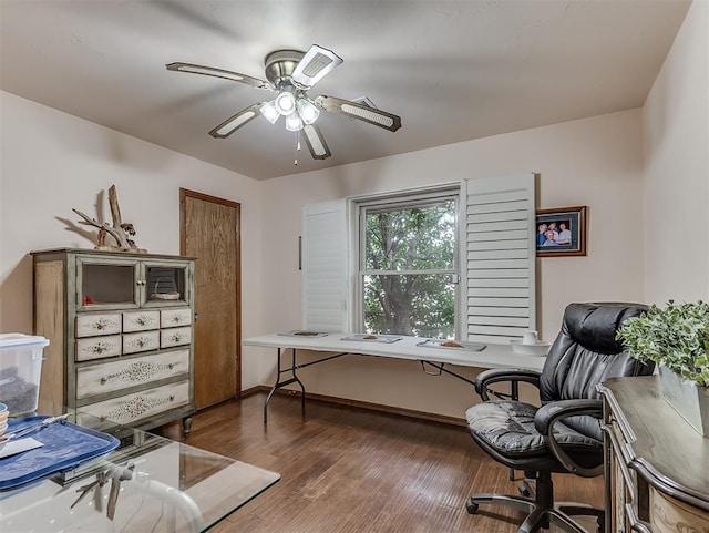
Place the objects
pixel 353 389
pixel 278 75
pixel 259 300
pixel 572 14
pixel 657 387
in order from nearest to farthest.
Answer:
pixel 657 387 → pixel 572 14 → pixel 278 75 → pixel 353 389 → pixel 259 300

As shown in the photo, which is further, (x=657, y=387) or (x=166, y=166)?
(x=166, y=166)

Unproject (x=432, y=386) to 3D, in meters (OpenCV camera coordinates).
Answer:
(0.69, 1.06, 3.23)

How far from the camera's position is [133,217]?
3.03 metres

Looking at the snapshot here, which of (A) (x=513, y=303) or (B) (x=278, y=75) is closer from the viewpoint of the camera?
(B) (x=278, y=75)

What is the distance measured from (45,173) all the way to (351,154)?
2.32 m

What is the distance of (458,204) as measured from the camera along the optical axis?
3.30m

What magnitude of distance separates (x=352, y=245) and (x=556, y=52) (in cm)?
230

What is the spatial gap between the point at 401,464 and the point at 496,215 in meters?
2.01

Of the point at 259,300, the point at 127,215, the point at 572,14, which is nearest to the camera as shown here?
the point at 572,14

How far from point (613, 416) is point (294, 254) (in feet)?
11.0

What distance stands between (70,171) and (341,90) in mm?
2040

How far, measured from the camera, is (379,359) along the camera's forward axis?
11.5 ft

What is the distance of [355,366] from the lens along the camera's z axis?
3625mm

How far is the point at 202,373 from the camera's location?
354 centimetres

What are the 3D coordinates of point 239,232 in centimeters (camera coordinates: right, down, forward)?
(-126, -38, 403)

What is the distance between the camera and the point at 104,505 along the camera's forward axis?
1.19 metres

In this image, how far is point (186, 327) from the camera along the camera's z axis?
2957mm

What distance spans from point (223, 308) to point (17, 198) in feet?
6.14

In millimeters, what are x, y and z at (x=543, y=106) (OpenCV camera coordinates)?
(1307, -1104, 2533)

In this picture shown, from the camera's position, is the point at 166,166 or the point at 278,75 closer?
the point at 278,75

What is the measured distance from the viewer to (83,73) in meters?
2.11

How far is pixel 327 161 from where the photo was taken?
3666 millimetres
